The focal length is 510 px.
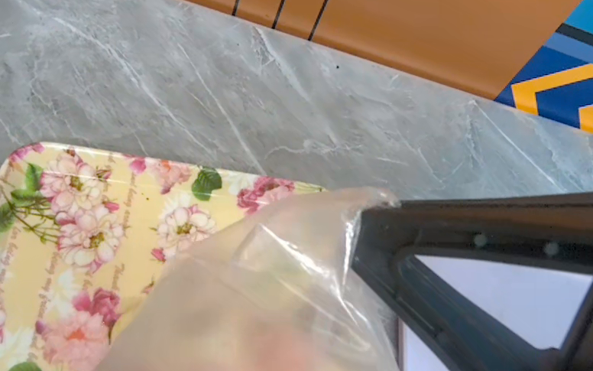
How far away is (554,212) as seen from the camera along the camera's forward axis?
4.57 inches

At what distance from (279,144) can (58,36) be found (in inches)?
6.71

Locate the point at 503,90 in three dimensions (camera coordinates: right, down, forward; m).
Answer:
(0.209, -0.089, 0.516)

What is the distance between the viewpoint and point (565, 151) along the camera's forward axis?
49.1cm

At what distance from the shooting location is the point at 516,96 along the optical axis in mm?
522

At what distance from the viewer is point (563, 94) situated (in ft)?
1.694

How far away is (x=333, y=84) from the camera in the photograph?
0.432m

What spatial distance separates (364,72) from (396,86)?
0.032 m

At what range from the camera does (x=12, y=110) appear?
1.064 ft

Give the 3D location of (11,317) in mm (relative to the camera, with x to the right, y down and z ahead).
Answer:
(-145, 63, 262)

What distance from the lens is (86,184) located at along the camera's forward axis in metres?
0.311

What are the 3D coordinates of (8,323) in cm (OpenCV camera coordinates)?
(-14.5, 6.5, 25.9)

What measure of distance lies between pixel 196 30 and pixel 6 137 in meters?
0.164

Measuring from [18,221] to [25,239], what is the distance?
0.037 ft

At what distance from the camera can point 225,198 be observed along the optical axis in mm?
338

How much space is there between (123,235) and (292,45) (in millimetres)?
219

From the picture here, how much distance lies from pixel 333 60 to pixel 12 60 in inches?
9.65

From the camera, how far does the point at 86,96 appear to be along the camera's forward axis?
13.68 inches
